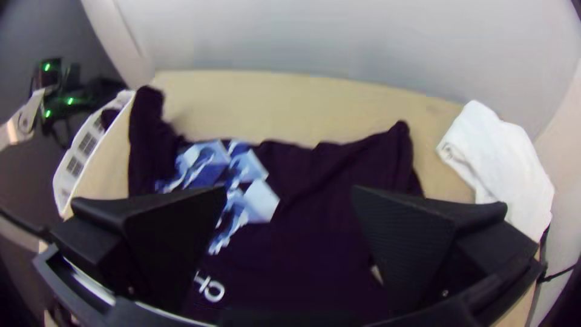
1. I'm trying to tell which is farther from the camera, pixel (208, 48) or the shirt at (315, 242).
Pixel (208, 48).
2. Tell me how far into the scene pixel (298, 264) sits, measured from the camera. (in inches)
~9.5 in.
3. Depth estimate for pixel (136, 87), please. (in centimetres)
~120.0 cm.
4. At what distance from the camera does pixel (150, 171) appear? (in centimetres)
~31.7 cm.
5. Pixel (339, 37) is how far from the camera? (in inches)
~19.4 in.
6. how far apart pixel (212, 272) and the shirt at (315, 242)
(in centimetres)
~15.8 cm.
